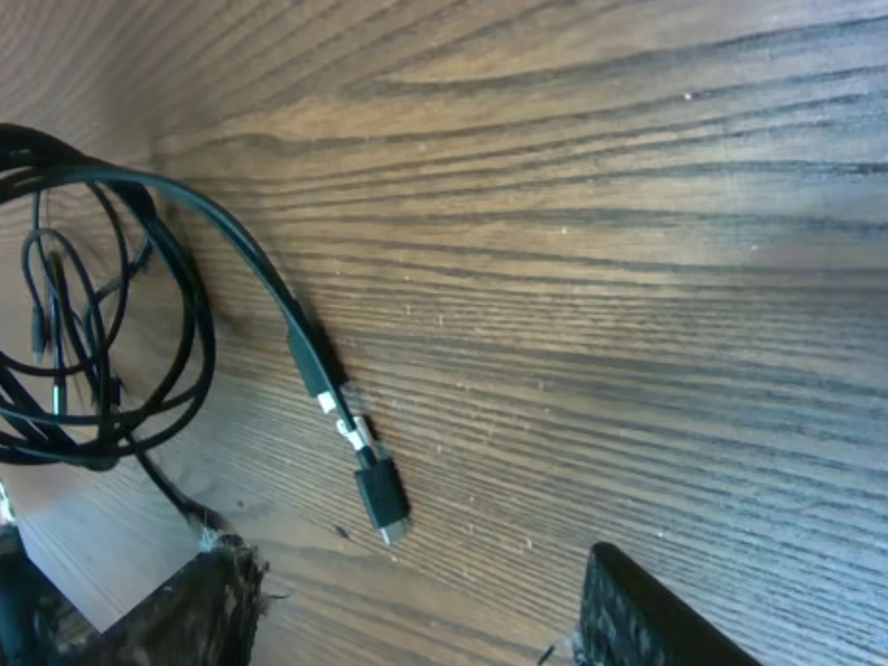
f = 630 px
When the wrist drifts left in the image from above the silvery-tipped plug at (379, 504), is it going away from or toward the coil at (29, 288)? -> toward
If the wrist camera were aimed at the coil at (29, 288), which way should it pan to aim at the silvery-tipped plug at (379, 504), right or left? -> right
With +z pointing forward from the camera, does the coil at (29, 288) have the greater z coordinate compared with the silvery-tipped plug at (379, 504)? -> yes
